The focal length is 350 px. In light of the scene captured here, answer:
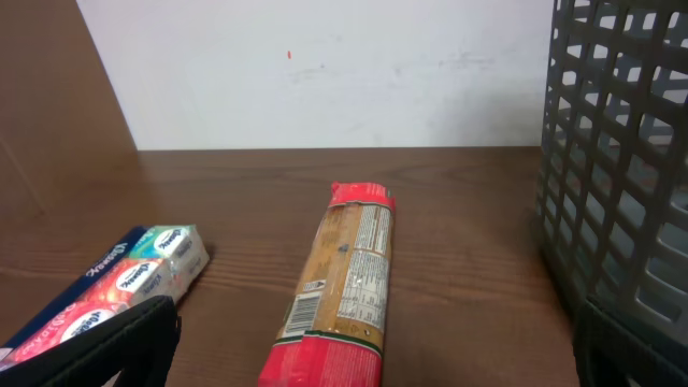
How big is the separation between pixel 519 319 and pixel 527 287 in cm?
27.8

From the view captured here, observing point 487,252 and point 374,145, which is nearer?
point 487,252

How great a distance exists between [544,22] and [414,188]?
298 millimetres

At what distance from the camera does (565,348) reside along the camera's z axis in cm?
7.3

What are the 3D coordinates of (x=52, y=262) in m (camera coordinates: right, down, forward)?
(-0.359, 0.084, 0.421)

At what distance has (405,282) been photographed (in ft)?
1.15

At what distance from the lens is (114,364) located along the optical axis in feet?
0.19

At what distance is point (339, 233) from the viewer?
14.71 inches

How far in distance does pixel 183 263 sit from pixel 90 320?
0.09 metres

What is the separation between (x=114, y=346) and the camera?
63mm

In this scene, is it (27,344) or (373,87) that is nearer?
(27,344)

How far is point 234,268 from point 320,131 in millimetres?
320

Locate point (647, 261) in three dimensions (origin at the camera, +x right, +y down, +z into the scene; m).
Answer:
(0.159, 0.036, 0.182)

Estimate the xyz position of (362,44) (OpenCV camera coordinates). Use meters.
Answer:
(0.025, -0.232, 0.539)

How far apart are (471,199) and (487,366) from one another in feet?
0.79

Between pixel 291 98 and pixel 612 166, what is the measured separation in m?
0.49

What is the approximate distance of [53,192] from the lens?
1.798 ft

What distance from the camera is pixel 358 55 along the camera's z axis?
549 millimetres

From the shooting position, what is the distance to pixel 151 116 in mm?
666

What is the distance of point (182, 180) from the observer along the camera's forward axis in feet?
1.92

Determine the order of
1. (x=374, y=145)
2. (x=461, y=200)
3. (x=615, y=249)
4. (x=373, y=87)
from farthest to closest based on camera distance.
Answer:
(x=374, y=145)
(x=373, y=87)
(x=461, y=200)
(x=615, y=249)

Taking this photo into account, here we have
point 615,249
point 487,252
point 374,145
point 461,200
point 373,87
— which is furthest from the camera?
point 374,145

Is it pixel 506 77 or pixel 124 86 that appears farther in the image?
pixel 124 86
